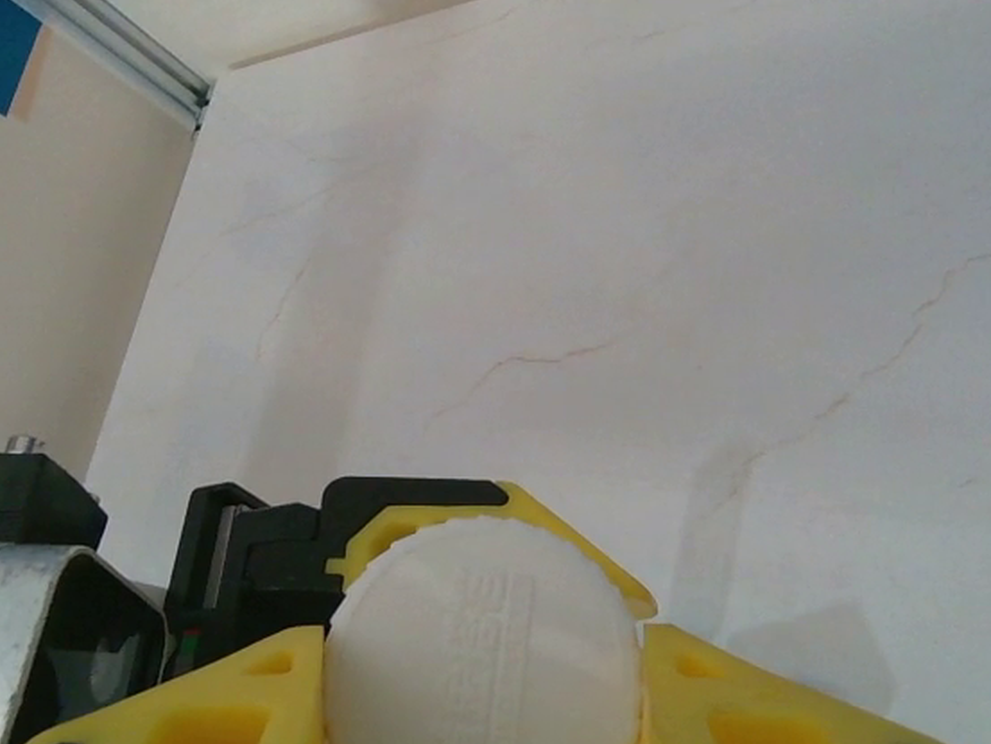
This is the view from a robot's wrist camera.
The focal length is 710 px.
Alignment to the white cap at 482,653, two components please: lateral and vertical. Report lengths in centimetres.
left 0.1 cm and up 0.9 cm
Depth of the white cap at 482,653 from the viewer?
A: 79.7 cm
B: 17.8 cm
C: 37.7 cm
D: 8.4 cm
D
